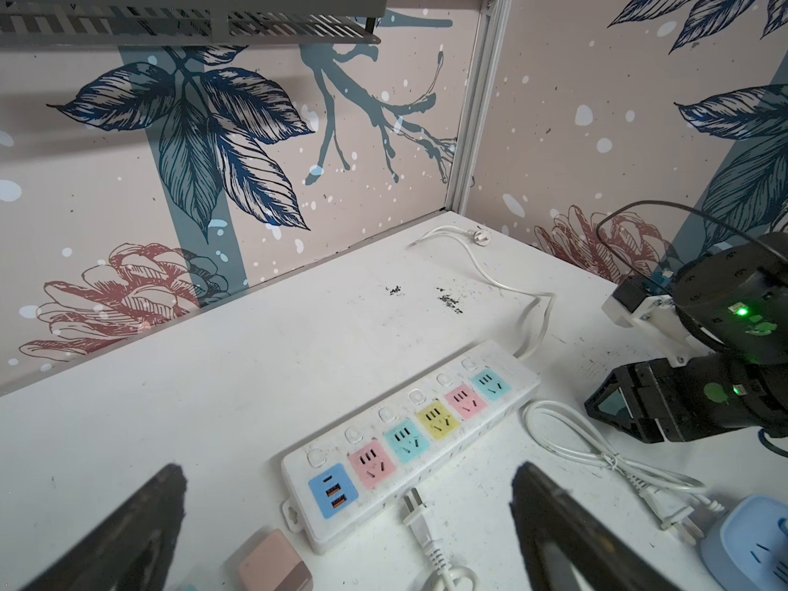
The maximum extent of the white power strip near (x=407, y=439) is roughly 30.7 cm.
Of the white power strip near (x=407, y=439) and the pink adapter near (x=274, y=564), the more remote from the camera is the white power strip.
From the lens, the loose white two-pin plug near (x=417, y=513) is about 28.5 cm away.
